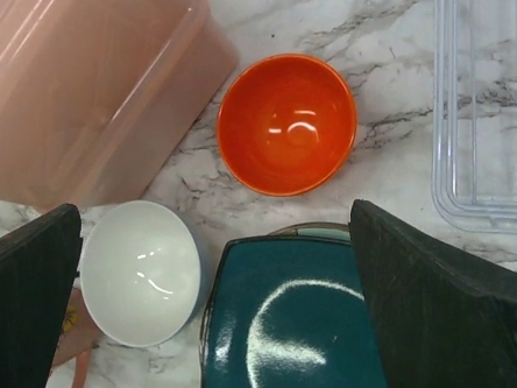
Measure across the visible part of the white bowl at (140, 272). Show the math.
True span ≈ 11.6 cm
Edges: (127, 203), (155, 344)
Apparent span = √((155 − 127)² + (344 − 203)²) = 144 px
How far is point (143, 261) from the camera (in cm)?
43.6
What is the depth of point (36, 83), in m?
0.276
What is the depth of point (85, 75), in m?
0.296
